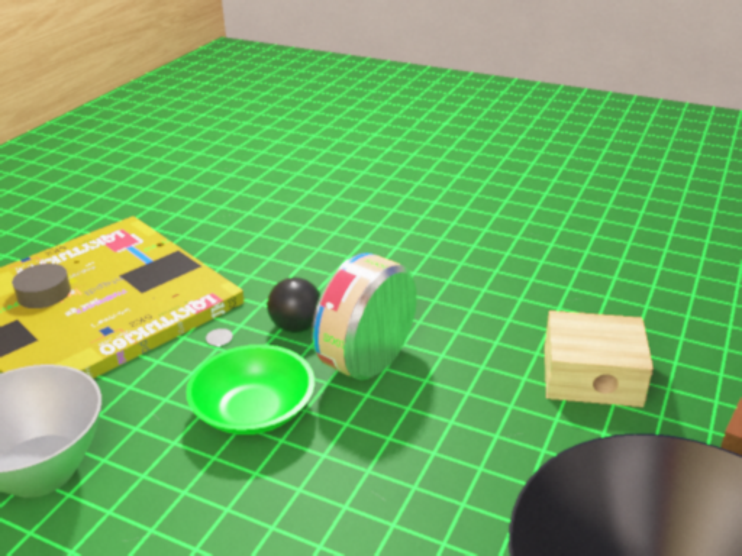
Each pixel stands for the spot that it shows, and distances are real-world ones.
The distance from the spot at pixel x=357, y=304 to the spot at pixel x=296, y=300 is 8.5 centimetres.
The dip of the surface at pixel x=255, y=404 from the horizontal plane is 0 deg.
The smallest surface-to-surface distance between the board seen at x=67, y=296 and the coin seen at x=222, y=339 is 1.6 centimetres.
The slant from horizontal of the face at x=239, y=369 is 48 deg.
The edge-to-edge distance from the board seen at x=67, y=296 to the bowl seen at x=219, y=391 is 6.7 centimetres.
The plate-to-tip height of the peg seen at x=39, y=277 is 1.6 centimetres.
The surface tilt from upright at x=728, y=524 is 37 deg.
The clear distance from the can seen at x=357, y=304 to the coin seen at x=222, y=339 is 8.5 centimetres.
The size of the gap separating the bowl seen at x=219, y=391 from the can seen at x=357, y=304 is 0.8 centimetres.
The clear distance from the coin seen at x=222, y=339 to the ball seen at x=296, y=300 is 3.2 centimetres.
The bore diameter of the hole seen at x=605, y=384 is 1.7 centimetres.
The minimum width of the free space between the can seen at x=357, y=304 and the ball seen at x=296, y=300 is 3.2 centimetres.
